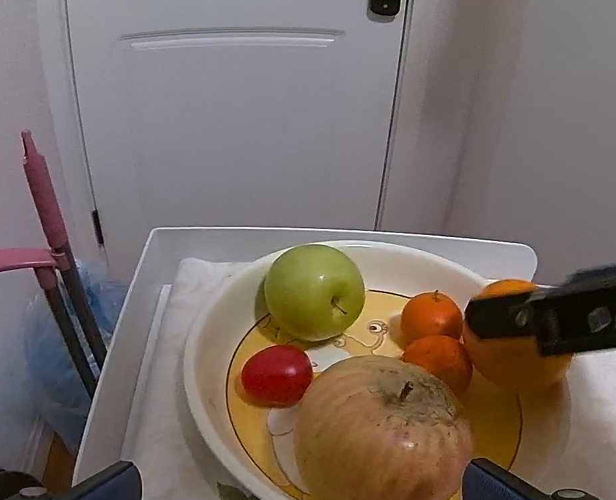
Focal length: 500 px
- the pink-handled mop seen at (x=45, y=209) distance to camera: 39.6 cm
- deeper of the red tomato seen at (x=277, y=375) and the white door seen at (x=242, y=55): The white door
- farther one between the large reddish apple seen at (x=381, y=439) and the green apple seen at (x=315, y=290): The green apple
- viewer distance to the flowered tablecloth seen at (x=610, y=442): 23.9 cm
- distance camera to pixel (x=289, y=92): 112.4 cm
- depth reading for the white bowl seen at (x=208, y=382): 23.2 cm
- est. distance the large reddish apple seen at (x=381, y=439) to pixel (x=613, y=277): 9.3 cm
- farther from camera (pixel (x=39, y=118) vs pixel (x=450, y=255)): Pixel (x=39, y=118)
